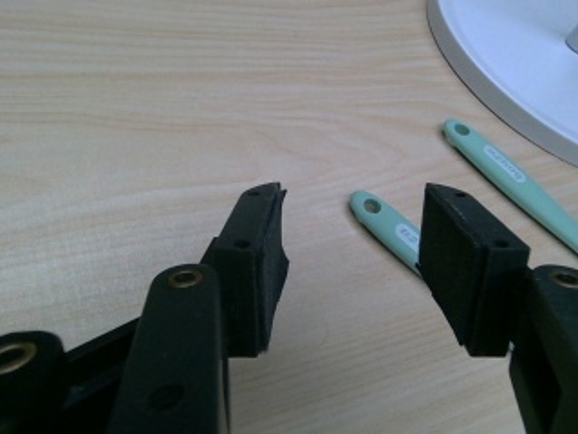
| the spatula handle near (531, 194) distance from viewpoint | 170 millimeters. |
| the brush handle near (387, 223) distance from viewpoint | 148 millimeters. |
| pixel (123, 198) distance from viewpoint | 141 millimeters. |
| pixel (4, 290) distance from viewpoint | 120 millimeters. |
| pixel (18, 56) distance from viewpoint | 164 millimeters. |
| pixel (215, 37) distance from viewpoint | 193 millimeters. |
